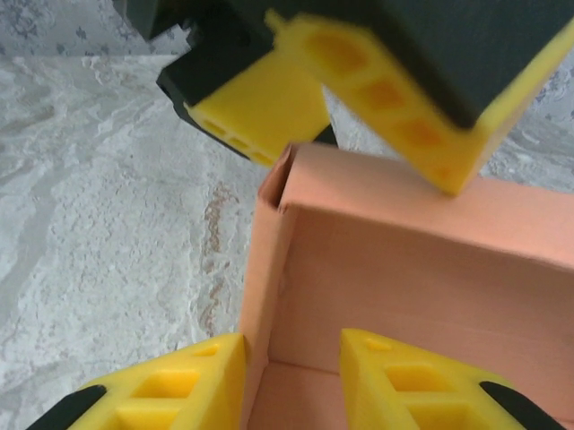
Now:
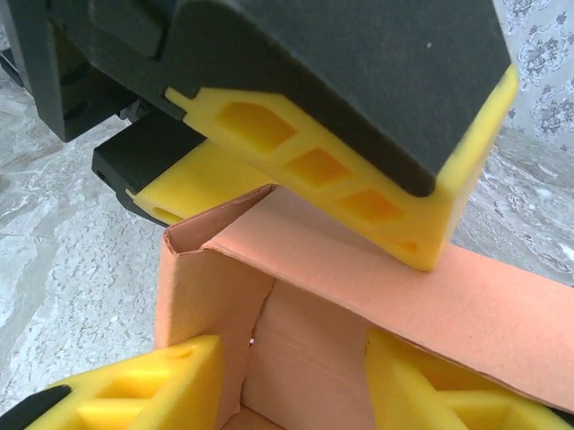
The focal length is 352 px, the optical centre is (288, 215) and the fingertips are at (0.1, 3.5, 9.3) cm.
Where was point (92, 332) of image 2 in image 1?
[92, 279]
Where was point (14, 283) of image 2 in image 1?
[16, 236]
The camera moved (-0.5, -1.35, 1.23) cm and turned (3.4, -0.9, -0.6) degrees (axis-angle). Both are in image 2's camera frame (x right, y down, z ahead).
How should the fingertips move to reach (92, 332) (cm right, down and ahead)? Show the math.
In image 1: (92, 279)
Lens distortion: small
Corrected for the turn = (92, 279) rotated by (-3.4, 0.9, 0.6) degrees = (96, 298)
Shift in y = 298 - 332 = -34 px
Pixels from centre = 298 - 215 = 83 px
Depth = (focal length * move down - pixels from centre * move ahead) / shift = (352 * (-1.35) - 83 * 1.23) / (-34) = (-475.2 - 102.09) / (-34) = -577.29 / (-34) = 17.0 cm
Right of the camera ≈ -9.6 cm
Down from the camera ≈ 5.8 cm
Offset = (right, down, depth) - fingertips = (-9.6, 5.8, 17.0) - (0.1, 3.5, 9.3) = (-9.7, 2.3, 7.7) cm
Would the fingertips close on that exact spot? no
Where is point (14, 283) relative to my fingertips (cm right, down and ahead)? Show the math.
In image 1: (16, 236)
Lens distortion: small
Corrected for the turn = (16, 236) rotated by (-3.4, 0.9, 0.6) degrees = (23, 254)
Shift in y = 254 - 283 = -29 px
Pixels from centre = 254 - 215 = 39 px
Depth = (focal length * move down - pixels from centre * move ahead) / shift = (352 * (-1.35) - 39 * 1.23) / (-29) = (-475.2 - 47.97) / (-29) = -523.17 / (-29) = 18.0 cm
Right of the camera ≈ -14.2 cm
Down from the camera ≈ 3.5 cm
Offset = (right, down, depth) - fingertips = (-14.2, 3.5, 18.0) - (0.1, 3.5, 9.3) = (-14.3, 0.0, 8.7) cm
Would the fingertips close on that exact spot? no
